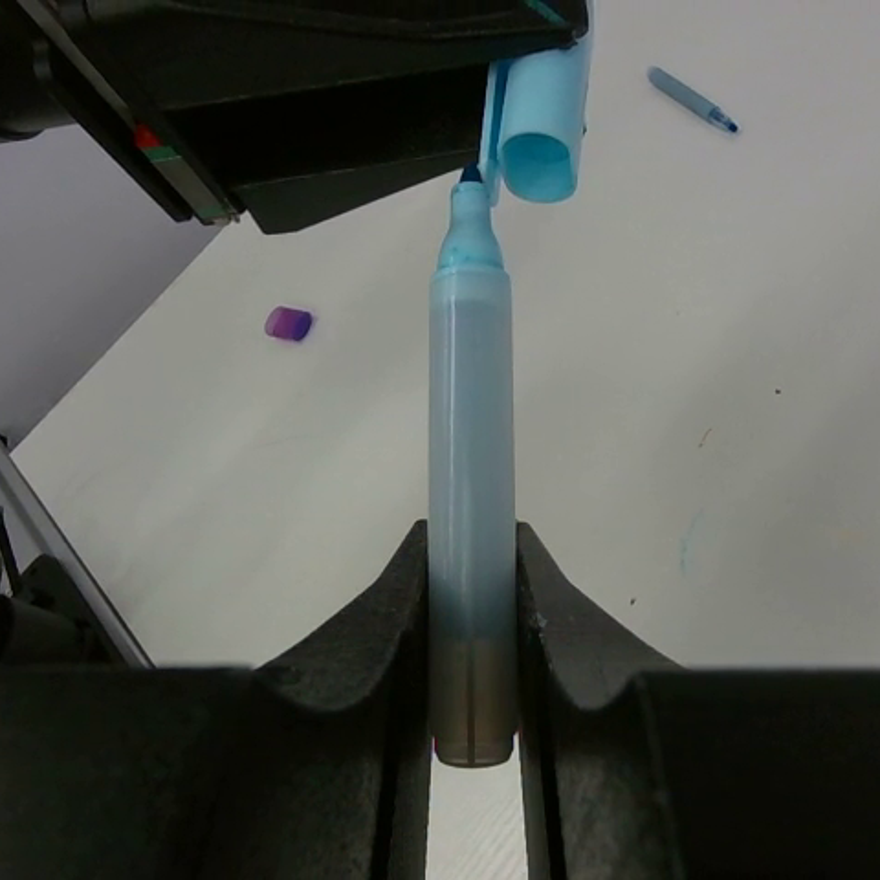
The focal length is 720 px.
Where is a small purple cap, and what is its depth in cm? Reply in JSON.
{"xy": [288, 321], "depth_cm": 55.4}
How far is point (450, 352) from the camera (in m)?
0.116
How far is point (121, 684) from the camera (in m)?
0.034
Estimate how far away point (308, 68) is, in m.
0.128
